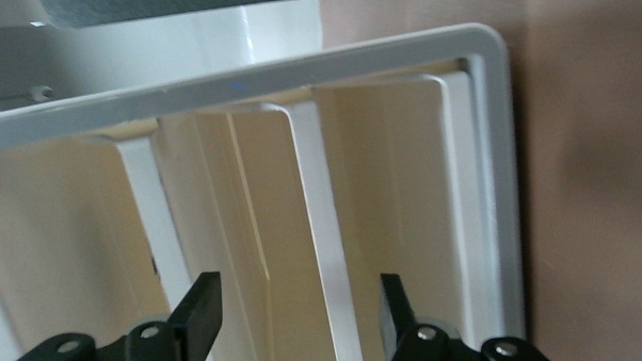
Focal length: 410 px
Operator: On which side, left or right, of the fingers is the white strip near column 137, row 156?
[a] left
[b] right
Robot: a
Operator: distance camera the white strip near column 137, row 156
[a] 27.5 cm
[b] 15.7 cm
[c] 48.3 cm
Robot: b
